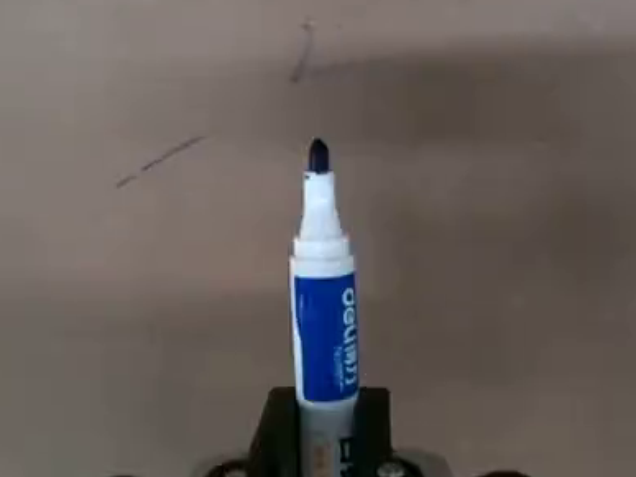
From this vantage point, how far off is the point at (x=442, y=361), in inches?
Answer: I'd say 8.8 in.
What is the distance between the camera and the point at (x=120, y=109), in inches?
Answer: Close to 9.7 in.
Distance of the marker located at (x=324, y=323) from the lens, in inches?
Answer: I'd estimate 5.3 in.
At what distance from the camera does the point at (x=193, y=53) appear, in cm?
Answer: Around 22.6 cm.
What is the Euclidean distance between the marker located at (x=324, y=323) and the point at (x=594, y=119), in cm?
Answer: Looks like 10.4 cm.
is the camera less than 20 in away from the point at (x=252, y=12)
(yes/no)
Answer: yes
